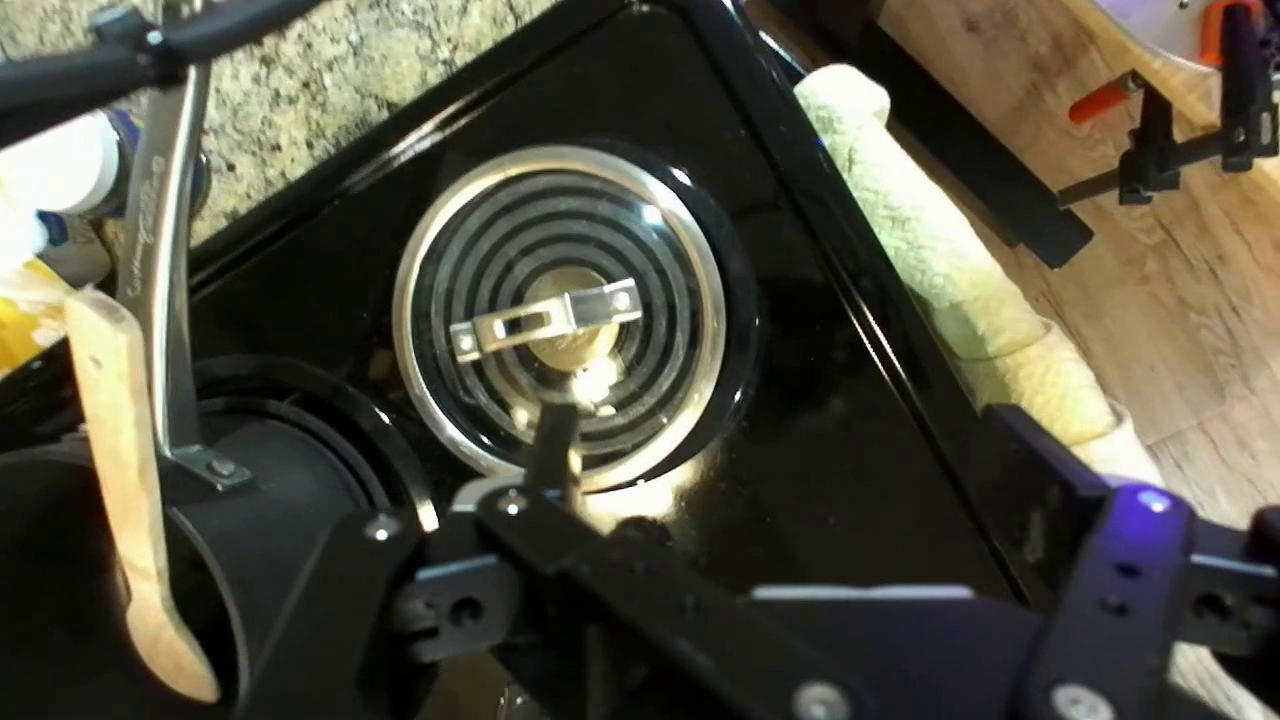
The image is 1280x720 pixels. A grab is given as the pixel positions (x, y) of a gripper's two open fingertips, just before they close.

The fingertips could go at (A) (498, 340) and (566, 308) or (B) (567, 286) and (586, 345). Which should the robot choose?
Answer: B

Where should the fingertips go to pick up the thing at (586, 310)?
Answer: [[556, 279], [576, 356]]

